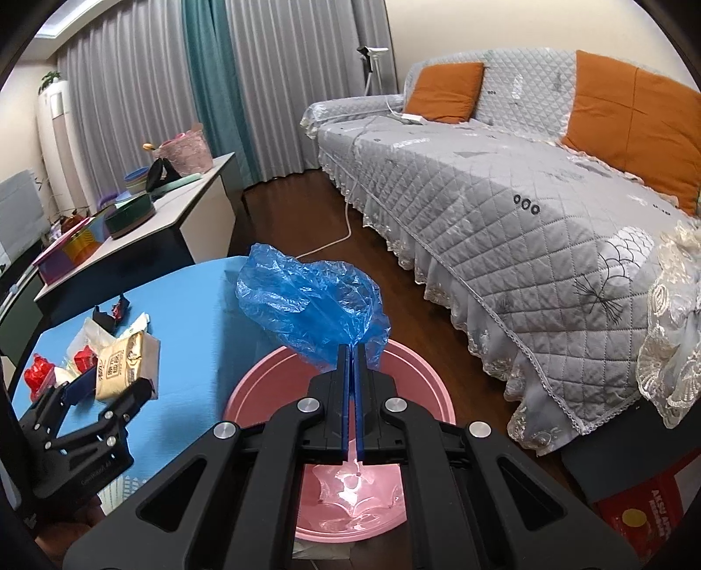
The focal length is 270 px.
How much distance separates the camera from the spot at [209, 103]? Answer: 1.54m, roughly.
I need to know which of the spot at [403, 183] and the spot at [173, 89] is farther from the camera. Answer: Probably the spot at [173, 89].
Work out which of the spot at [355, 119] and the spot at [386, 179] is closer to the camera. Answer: The spot at [386, 179] is closest.
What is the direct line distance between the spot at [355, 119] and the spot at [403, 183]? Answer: approx 1.25m
